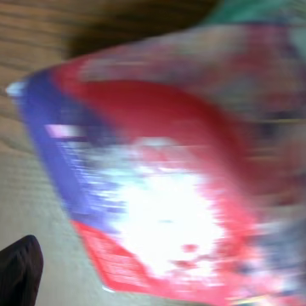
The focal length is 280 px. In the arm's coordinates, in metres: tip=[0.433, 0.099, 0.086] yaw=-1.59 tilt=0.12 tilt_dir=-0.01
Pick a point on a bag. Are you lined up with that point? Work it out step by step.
Bag: pixel (187, 162)
Spot straight below the gripper: (168, 162)
Error right in the image ≈ 0.006 m
Error up in the image ≈ 0.028 m
Image right, in the arm's axes = (cos(yaw), sin(yaw)) = (cos(-1.59), sin(-1.59)) = (-0.019, -1.000)
Image up, in the arm's axes = (-sin(yaw), cos(yaw)) = (1.000, -0.019)
Move = error right · image right + error up · image up = 0.006 · (-0.019, -1.000) + 0.028 · (1.000, -0.019) = (0.028, -0.007) m
Goal = tip + move = (0.433, 0.099) + (0.028, -0.007) = (0.461, 0.092) m
Distance to move = √(0.028² + (-0.007)²) = 0.029 m
Lined up (within 0.02 m)? 0.029 ≥ 0.02, so no
